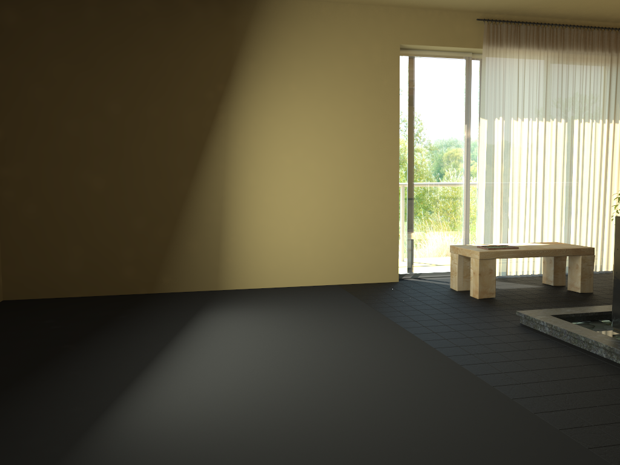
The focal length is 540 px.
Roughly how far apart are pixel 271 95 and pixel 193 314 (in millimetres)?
2138

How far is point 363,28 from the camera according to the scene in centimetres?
509

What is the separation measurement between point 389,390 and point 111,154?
10.9 ft

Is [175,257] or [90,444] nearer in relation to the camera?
[90,444]

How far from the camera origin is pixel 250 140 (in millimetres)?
4922

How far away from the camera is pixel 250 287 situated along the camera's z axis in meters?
5.01

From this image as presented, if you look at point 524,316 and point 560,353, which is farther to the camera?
point 524,316

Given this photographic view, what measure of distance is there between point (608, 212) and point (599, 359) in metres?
3.42

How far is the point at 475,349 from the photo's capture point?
3.10 m

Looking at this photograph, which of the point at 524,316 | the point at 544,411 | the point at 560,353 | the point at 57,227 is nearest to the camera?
the point at 544,411

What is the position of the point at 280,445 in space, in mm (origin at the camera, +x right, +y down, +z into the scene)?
(-107, 809, 1960)

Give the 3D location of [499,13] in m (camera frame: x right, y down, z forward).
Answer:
(1.89, -2.10, 5.35)

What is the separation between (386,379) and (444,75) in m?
3.78

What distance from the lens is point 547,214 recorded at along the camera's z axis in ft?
18.4

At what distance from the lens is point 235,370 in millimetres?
2777

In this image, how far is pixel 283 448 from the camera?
1.94 m

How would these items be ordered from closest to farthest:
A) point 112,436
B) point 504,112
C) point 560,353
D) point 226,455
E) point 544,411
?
point 226,455 < point 112,436 < point 544,411 < point 560,353 < point 504,112

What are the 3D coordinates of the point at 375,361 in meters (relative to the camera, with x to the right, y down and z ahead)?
(0.35, 0.74, 2.90)

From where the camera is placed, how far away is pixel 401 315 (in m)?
3.95

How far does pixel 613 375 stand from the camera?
2673 millimetres

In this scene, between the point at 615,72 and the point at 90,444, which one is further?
the point at 615,72

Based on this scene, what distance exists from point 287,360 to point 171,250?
2.27 meters

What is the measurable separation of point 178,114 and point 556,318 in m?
3.44
